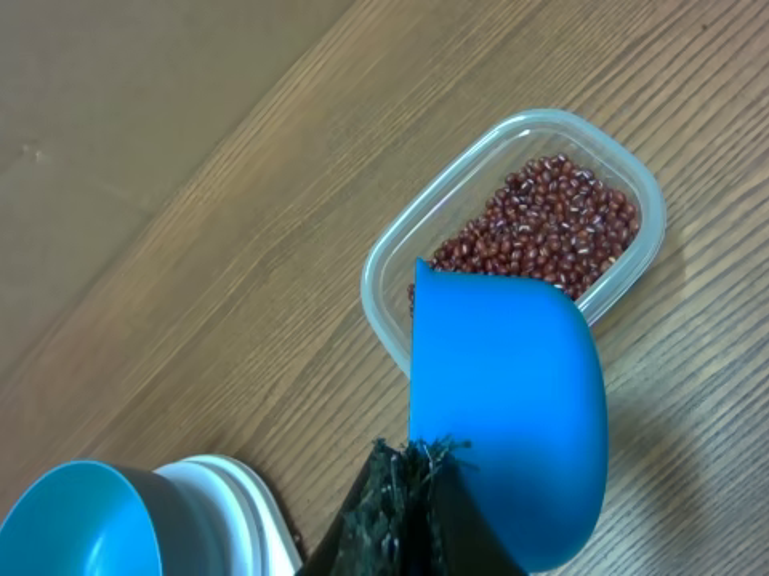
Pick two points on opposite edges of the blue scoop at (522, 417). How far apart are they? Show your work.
Actual size ≈ 4.3 cm
Opposite edges: (411, 413), (606, 421)
Size in pixels = sqrt((606 - 411)^2 + (421 - 413)^2) = 195 px
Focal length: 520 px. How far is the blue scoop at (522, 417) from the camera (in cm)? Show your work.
Distance from the camera = focal length * actual size / size in pixels = 520 * 4.3 / 195 = 11.5 cm
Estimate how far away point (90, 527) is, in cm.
35.8
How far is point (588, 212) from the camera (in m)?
0.28
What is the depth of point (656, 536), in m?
0.27
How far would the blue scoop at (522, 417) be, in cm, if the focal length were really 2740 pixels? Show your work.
Distance from the camera = focal length * actual size / size in pixels = 2740 * 4.3 / 195 = 60.4 cm
